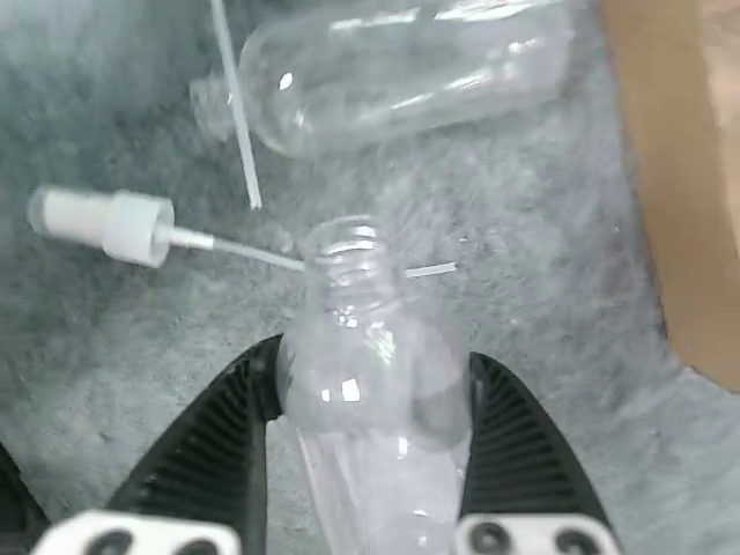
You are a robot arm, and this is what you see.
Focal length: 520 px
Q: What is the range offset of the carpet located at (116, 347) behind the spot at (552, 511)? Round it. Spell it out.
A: twelve centimetres
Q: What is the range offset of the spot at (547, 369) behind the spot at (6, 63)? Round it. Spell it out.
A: four centimetres
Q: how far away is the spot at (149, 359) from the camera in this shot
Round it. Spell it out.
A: twenty-one centimetres
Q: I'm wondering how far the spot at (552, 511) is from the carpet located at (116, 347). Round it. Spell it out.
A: eighteen centimetres
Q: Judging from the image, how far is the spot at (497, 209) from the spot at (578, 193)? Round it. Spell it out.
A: three centimetres
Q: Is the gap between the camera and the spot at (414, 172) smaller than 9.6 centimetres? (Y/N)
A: N
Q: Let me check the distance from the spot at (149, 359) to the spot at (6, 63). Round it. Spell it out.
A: twelve centimetres
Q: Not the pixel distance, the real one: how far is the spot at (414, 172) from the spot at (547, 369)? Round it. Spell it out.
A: ten centimetres
